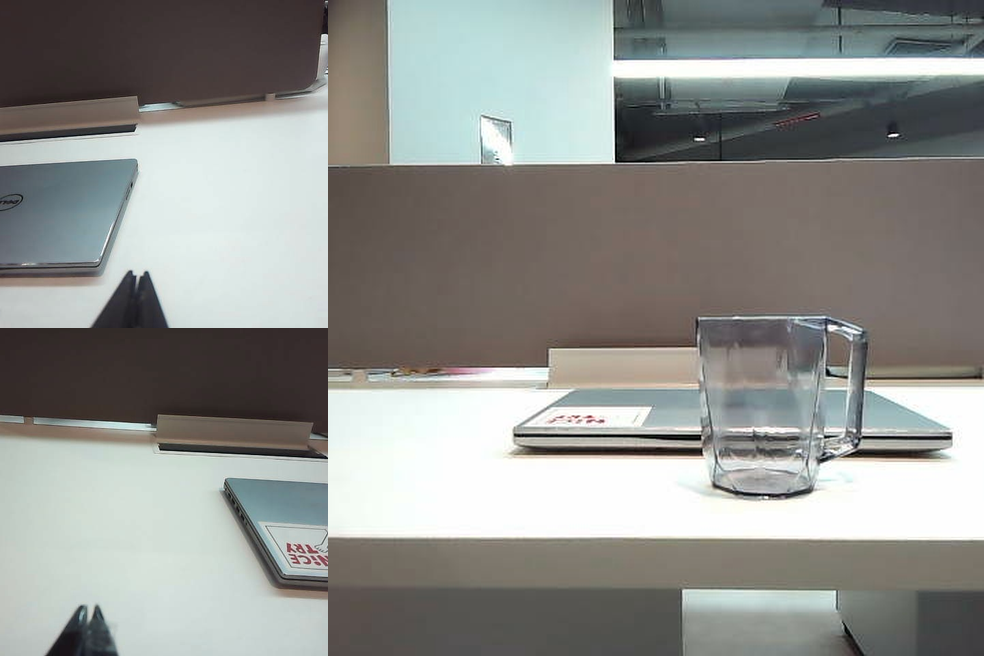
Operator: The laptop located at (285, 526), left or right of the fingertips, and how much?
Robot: Right by 216 millimetres
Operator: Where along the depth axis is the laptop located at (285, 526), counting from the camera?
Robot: Approximately 395 millimetres
